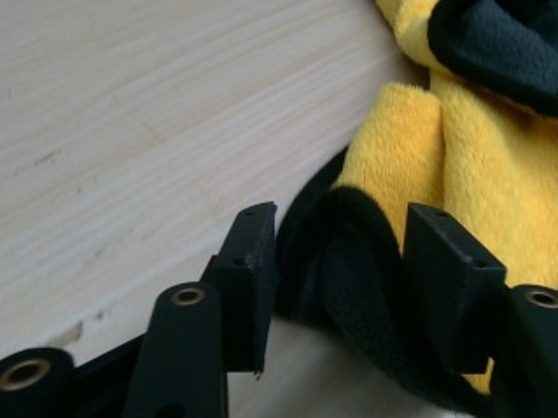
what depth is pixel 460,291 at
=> 0.071 m from the camera.
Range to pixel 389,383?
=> Close to 0.127 m.
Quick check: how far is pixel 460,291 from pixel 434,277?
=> They're about 0.011 m apart.
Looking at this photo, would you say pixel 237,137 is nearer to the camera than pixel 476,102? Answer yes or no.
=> No
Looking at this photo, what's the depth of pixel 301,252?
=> 0.126 m or so.
